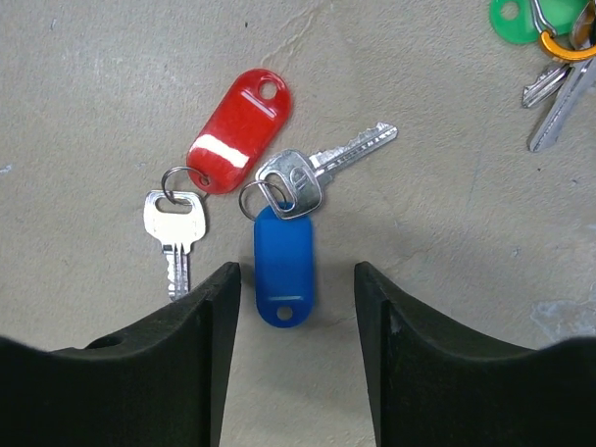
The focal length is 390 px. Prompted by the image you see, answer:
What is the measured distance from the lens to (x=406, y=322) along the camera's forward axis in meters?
0.086

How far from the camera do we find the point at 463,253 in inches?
5.82

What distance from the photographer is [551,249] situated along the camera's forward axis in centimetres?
14.5

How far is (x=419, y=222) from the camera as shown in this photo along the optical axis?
0.146 metres

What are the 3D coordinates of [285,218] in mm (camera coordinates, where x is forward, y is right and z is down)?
(143, -5, -2)

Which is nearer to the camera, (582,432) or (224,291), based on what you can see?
(582,432)

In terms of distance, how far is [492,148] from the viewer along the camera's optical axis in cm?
13.7

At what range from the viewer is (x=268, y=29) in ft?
0.431

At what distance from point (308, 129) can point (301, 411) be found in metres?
0.123

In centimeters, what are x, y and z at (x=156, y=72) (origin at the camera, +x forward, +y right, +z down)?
(13.7, -5.0, -5.4)

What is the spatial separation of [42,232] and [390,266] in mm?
142

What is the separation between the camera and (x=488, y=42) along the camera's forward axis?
128 millimetres

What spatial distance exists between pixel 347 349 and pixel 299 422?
0.044m

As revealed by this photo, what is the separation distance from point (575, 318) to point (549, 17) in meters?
0.113

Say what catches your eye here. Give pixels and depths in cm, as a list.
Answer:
- blue tag (284,264): 14.6 cm
- red tag (240,129): 13.7 cm

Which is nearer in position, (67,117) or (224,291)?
(224,291)

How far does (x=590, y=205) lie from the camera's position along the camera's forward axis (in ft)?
0.459

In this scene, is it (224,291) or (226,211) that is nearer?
(224,291)
